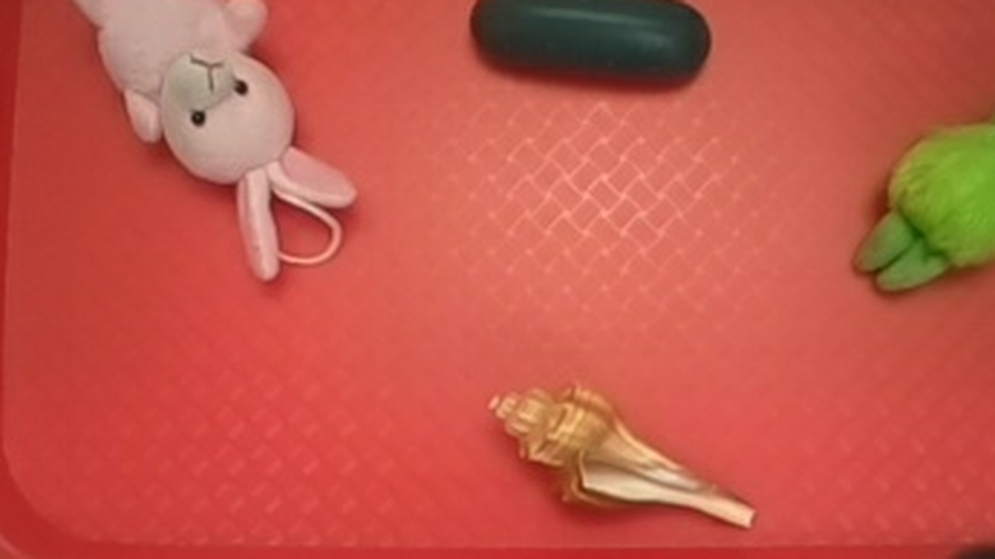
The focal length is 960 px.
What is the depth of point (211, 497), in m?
0.286
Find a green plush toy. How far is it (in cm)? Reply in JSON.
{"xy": [979, 185], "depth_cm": 26.4}
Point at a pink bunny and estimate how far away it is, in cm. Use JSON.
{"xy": [206, 93], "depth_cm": 25.7}
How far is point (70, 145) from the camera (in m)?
0.293
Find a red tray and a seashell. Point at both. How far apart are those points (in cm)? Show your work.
Red tray: pixel (18, 399), depth ≈ 28.7 cm
Seashell: pixel (618, 453), depth ≈ 27.0 cm
Difference in the image plane ≈ 18.5 cm
Depth difference = 28.7 - 27.0 = 1.7 cm
Straight-line distance = √(difference in the image plane² + depth difference²) = √(18.5² + 1.7²) = 18.6 cm
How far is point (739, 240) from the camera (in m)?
0.292
